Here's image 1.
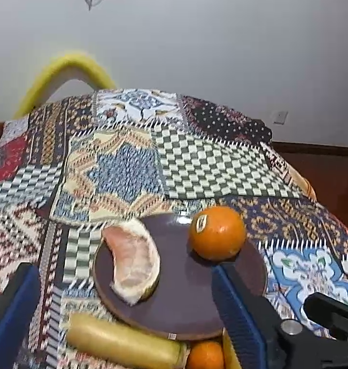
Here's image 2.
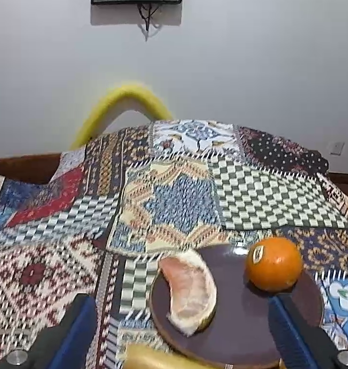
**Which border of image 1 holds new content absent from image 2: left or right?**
Right

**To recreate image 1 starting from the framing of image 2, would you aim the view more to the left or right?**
Right

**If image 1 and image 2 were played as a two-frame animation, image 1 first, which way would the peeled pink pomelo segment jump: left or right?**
Right

